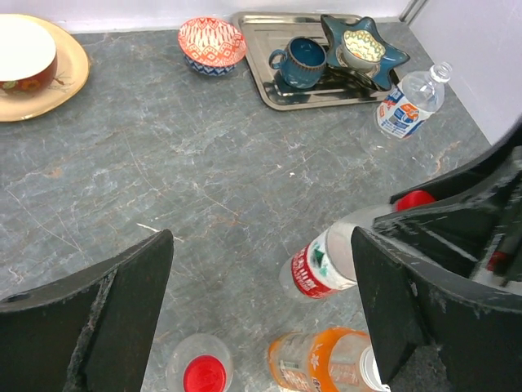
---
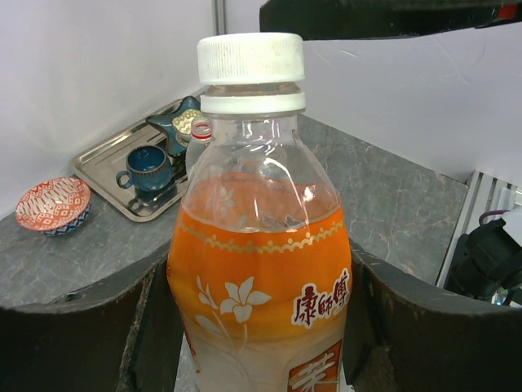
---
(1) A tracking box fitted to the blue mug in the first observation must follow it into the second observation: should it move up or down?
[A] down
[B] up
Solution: A
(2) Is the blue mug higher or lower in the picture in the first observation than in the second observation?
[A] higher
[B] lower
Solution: A
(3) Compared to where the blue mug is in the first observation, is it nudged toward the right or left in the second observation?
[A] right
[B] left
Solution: B
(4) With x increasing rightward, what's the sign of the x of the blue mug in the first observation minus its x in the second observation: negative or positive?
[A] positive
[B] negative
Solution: A
